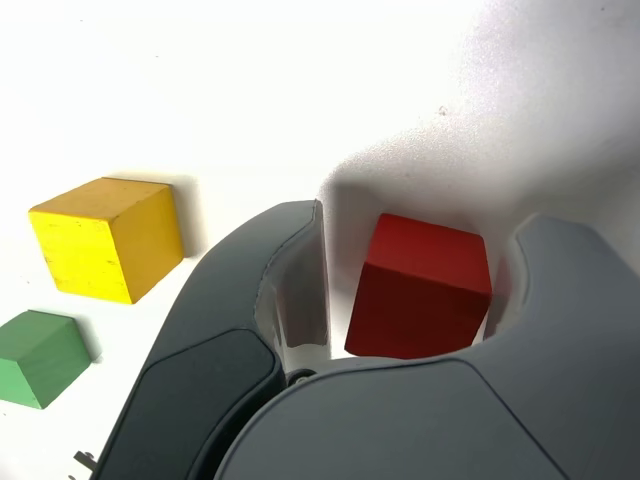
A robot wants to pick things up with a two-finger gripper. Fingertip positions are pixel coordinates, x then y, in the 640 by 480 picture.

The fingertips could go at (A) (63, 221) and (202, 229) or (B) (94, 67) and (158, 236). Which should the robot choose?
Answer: A

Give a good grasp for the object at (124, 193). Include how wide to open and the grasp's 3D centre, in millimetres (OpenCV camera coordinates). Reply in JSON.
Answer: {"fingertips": [[62, 185], [182, 288]], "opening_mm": 74, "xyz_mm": [-93, -1, 188]}

